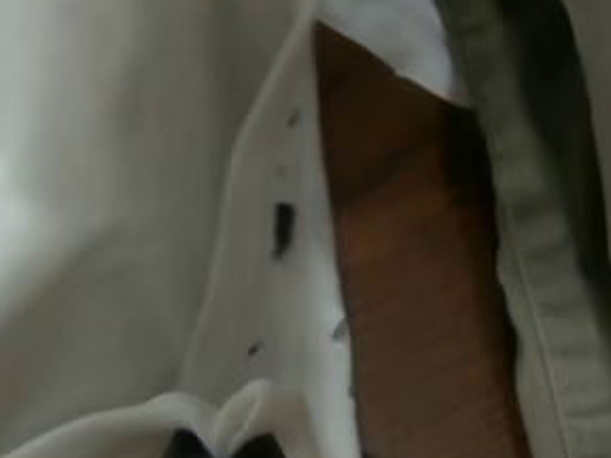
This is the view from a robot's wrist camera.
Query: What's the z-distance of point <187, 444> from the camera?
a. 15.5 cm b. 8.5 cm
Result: b
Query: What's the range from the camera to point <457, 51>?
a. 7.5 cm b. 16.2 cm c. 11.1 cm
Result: b
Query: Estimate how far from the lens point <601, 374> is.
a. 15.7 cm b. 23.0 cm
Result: a
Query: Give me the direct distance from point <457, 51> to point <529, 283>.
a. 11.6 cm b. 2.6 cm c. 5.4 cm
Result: c
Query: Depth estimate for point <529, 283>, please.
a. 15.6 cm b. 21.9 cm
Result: a
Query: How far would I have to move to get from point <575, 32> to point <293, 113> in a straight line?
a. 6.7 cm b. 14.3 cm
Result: a
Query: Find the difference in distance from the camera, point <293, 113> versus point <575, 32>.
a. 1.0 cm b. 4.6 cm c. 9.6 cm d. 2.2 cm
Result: b
